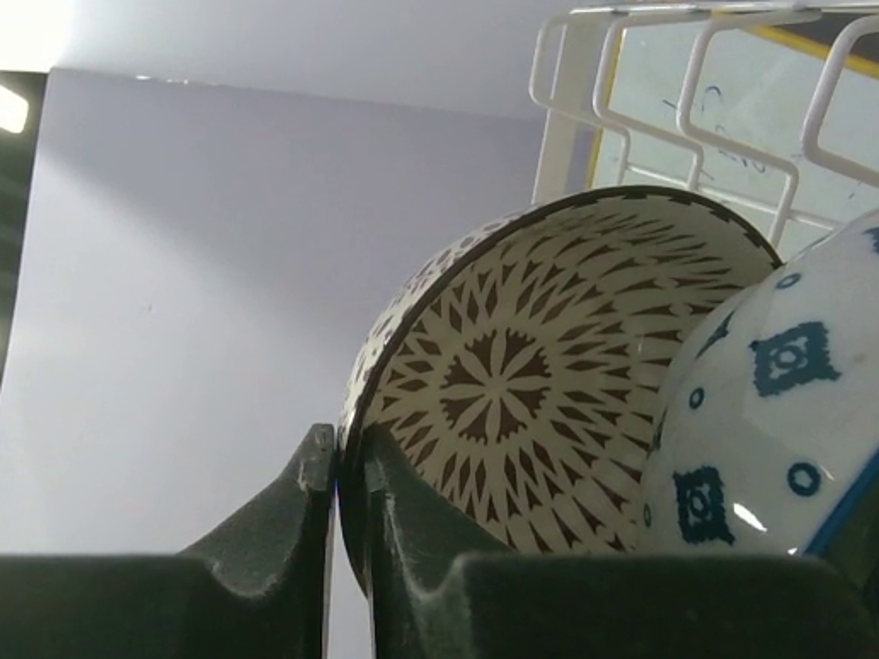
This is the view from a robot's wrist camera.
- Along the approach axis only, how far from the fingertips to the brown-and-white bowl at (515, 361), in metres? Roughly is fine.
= 0.04
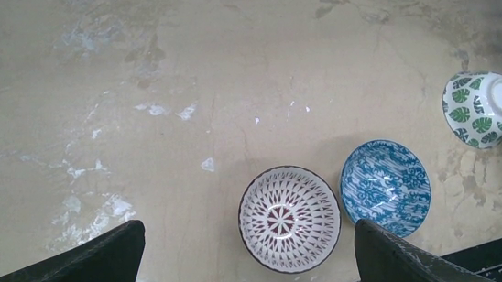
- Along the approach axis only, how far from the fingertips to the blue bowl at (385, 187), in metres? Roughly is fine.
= 0.21
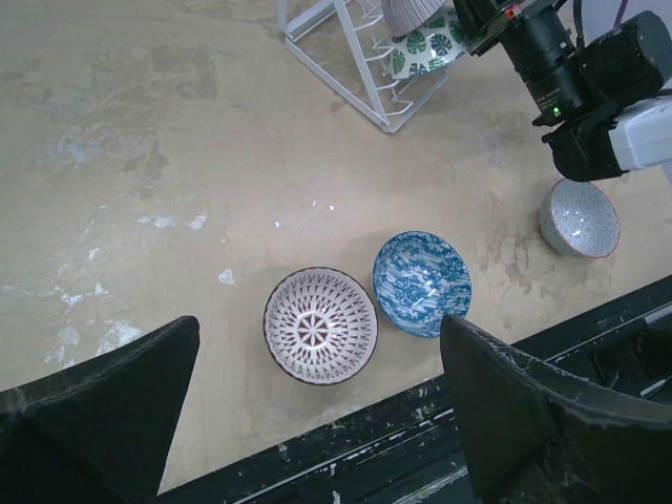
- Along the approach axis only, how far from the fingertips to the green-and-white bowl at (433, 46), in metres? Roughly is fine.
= 0.41
